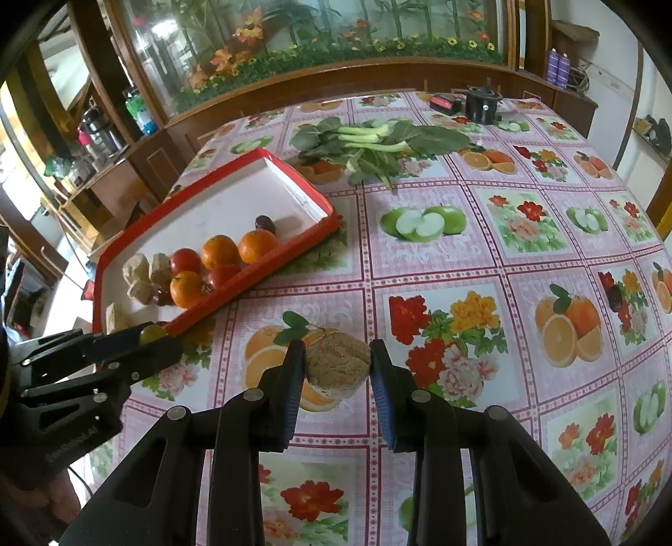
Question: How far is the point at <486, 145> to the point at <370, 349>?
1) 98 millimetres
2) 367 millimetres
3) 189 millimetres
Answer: 2

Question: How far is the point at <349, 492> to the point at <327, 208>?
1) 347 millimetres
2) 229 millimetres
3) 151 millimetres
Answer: 2

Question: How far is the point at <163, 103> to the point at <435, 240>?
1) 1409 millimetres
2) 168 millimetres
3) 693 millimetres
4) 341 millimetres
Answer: 1

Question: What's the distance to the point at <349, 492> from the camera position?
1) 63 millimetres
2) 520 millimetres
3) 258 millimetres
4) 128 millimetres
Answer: 4

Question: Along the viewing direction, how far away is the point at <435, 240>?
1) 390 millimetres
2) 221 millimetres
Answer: 2

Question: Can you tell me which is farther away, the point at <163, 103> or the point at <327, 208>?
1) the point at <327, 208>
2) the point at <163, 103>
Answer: 2

